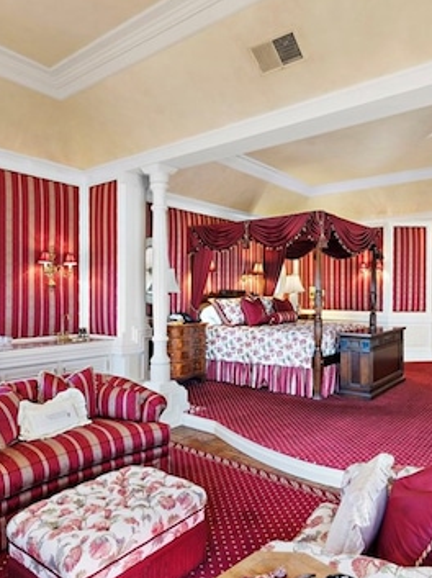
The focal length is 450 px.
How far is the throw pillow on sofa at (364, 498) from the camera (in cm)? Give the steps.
Opposite edges: (378, 454), (349, 555)
Physical span ≈ 38.7 cm
Span in the image = √((378 − 349)² + (555 − 454)²) = 105 px
Distance from the camera = focal length × physical span ÷ span in the image = 450 × 38.7 ÷ 105 = 165.9 cm
